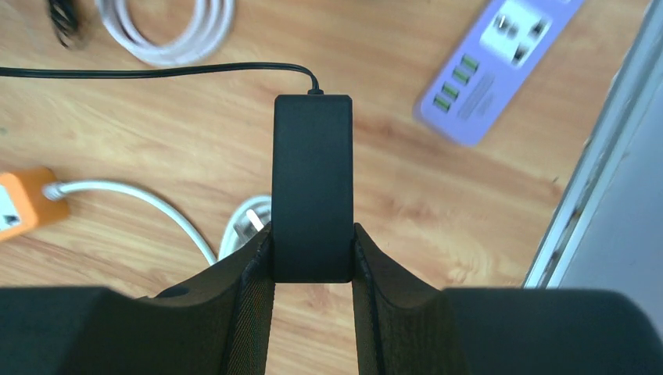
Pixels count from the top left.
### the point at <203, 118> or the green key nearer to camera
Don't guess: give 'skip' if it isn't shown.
skip

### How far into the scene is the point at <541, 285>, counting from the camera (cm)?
~27.7 cm

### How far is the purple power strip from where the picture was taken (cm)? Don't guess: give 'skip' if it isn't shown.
~22.2 cm

